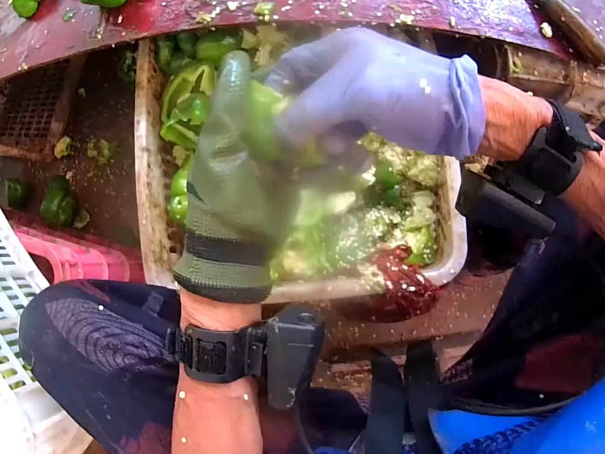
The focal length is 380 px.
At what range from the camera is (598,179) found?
0.168m

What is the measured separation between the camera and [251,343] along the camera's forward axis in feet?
0.755

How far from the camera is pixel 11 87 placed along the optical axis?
757mm

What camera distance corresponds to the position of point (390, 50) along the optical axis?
18.0 centimetres

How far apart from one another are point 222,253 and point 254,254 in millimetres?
21

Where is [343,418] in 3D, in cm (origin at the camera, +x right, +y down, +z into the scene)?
(3.8, 17.8, 31.5)

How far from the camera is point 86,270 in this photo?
1.611 feet

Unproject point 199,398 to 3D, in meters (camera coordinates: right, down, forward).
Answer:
(-0.068, 0.111, 0.219)

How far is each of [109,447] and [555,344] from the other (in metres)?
0.397

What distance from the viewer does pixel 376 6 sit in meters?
0.317

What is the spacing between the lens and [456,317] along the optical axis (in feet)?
2.062

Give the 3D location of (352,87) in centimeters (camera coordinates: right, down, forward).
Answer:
(2.5, -7.2, 18.2)

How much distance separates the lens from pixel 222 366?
0.711 ft

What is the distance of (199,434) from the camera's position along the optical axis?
0.215m

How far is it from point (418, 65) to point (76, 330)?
289mm

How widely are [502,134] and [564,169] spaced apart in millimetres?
44
